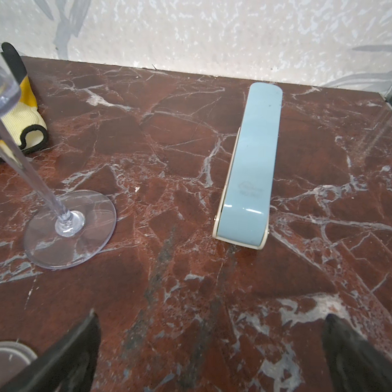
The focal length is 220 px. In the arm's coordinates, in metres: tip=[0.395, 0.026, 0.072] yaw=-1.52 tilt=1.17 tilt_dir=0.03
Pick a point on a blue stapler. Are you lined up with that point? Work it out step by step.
Blue stapler: at (252, 162)
Going straight down, the gripper lands at: (200, 348)
Gap right in the picture ≈ 0.036 m
Gap up in the picture ≈ 0.106 m
Picture right, in the arm's axes = (cos(yaw), sin(yaw)) = (cos(-1.52), sin(-1.52)) = (0.051, -0.999)
Picture up, in the arm's axes = (-sin(yaw), cos(yaw)) = (0.999, 0.051)
Move = gap right · picture right + gap up · picture up = 0.036 · (0.051, -0.999) + 0.106 · (0.999, 0.051) = (0.108, -0.031) m
Goal = tip + move = (0.395, 0.026) + (0.108, -0.031) = (0.503, -0.005) m
Length of the move = √(0.108² + (-0.031)²) = 0.112 m
Lined up (within 0.02 m)? 0.112 ≥ 0.02, so no
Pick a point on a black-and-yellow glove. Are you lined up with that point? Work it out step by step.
Black-and-yellow glove: at (30, 112)
Going straight down, the gripper lands at: (200, 348)
Gap right in the picture ≈ -0.202 m
Gap up in the picture ≈ 0.216 m
Picture right, in the arm's axes = (cos(yaw), sin(yaw)) = (cos(-1.52), sin(-1.52)) = (0.051, -0.999)
Picture up, in the arm's axes = (-sin(yaw), cos(yaw)) = (0.999, 0.051)
Move = gap right · picture right + gap up · picture up = -0.202 · (0.051, -0.999) + 0.216 · (0.999, 0.051) = (0.205, 0.213) m
Goal = tip + move = (0.395, 0.026) + (0.205, 0.213) = (0.600, 0.239) m
Length of the move = √(0.205² + 0.213²) = 0.296 m
Lined up (within 0.02 m)? 0.296 ≥ 0.02, so no
